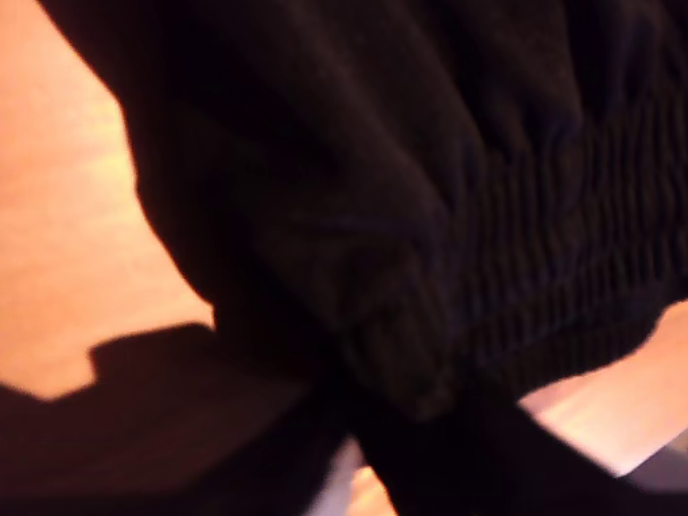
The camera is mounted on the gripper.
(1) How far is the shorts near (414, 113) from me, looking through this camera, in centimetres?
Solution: 11.4 cm
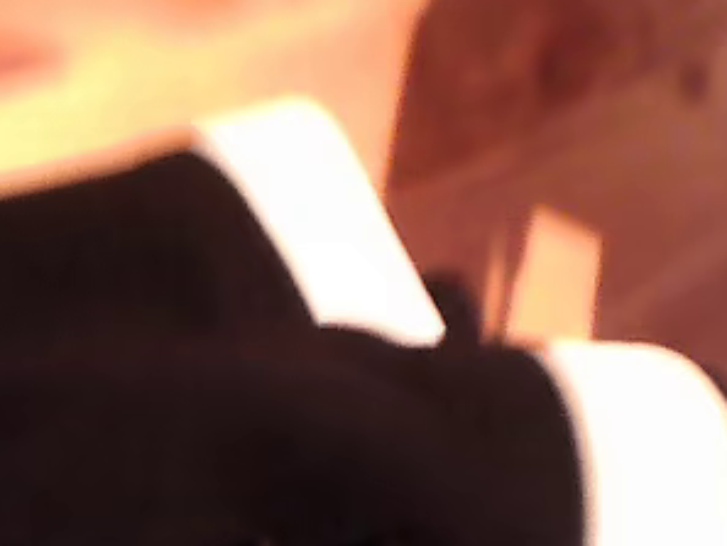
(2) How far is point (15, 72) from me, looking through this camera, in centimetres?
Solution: 20.6 cm
